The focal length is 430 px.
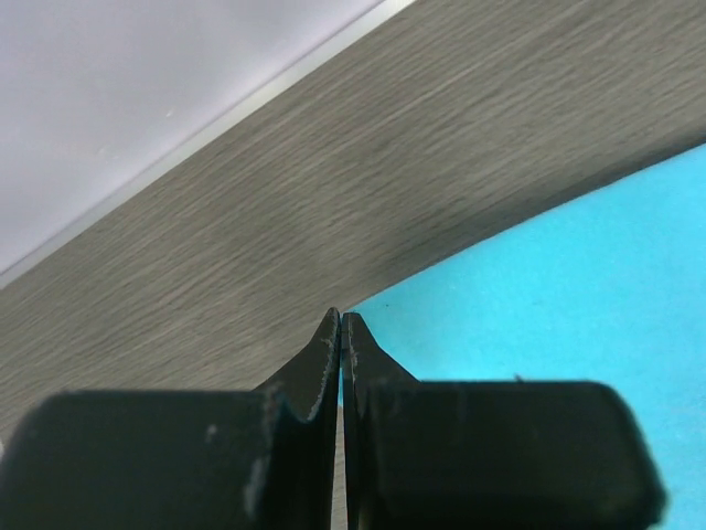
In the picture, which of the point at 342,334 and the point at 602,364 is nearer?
the point at 342,334

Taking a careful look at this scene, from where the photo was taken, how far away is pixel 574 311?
186mm

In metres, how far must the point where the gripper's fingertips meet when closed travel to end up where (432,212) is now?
0.083

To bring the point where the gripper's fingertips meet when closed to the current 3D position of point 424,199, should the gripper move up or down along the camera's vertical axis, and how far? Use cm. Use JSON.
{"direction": "up", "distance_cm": 5.1}

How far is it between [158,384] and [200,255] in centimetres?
8.5

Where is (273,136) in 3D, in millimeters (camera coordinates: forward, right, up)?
(226, -42, 69)

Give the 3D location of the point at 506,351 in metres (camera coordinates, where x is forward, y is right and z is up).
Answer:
(0.195, 0.069, -0.038)

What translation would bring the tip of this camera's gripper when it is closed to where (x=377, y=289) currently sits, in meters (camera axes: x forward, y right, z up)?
(0.067, 0.015, 0.007)

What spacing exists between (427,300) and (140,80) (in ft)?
0.568

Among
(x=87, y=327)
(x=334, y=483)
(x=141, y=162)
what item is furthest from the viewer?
(x=87, y=327)

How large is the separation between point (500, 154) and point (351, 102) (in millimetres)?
76

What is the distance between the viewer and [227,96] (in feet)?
0.745

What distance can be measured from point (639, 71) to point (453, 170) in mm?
84

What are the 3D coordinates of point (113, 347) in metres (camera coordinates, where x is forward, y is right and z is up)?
(0.268, -0.150, -0.050)

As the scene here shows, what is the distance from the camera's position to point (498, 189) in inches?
7.75

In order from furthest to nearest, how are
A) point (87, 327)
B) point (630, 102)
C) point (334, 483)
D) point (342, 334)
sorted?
point (87, 327) > point (630, 102) > point (342, 334) > point (334, 483)

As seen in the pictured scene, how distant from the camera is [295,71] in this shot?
0.724ft

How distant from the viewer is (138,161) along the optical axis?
246mm

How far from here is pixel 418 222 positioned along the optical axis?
0.208 metres

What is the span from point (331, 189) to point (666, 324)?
0.160 meters

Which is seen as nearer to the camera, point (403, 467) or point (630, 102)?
point (403, 467)

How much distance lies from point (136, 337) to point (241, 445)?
263mm

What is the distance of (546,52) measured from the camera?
7.35 inches

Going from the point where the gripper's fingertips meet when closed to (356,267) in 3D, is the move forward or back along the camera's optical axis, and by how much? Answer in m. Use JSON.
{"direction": "forward", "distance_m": 0.069}

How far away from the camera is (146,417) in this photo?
0.108 ft

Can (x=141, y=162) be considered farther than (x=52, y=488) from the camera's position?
Yes

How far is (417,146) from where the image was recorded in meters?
0.206
